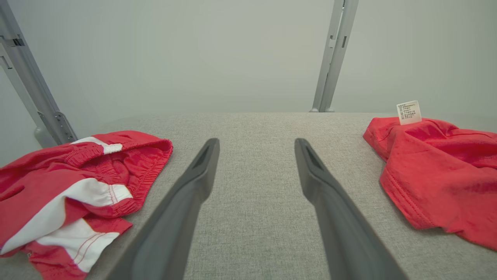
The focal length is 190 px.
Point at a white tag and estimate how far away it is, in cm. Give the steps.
Pixel: (408, 109)
Opposite edges: (407, 102), (411, 123)
Size in the image = sqrt((411 - 407)**2 + (123 - 102)**2) = 21 px
Physical size ~ 3.0 cm
Distance from the camera = focal length * physical size / size in the image = 190 * 3.0 / 21 = 27.1 cm
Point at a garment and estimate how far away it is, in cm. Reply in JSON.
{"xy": [439, 176], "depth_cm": 20.5}
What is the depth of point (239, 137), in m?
0.33
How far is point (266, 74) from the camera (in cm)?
65.5
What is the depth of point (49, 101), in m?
0.66
